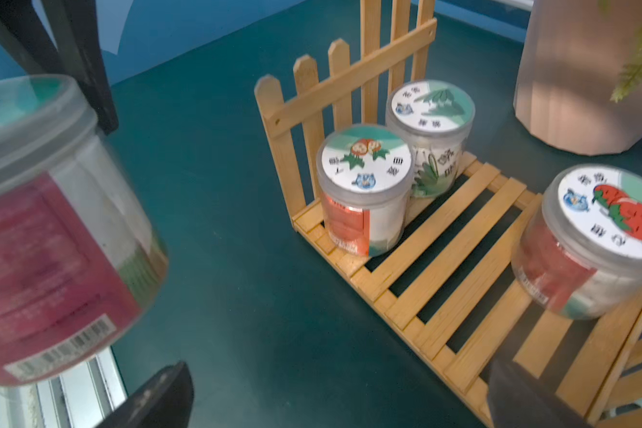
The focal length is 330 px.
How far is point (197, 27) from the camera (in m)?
0.645
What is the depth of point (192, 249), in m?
0.362
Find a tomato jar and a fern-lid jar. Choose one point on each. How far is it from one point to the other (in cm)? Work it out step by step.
Tomato jar: pixel (365, 159), depth ≈ 28.1 cm
Fern-lid jar: pixel (430, 108), depth ≈ 32.0 cm
Offset in the image plane ≈ 8.4 cm
Depth offset = 32.0 − 28.1 = 3.9 cm
Total distance = √(offset in the image plane² + depth offset²) = √(8.4² + 3.9²) = 9.3 cm
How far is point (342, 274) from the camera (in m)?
0.316
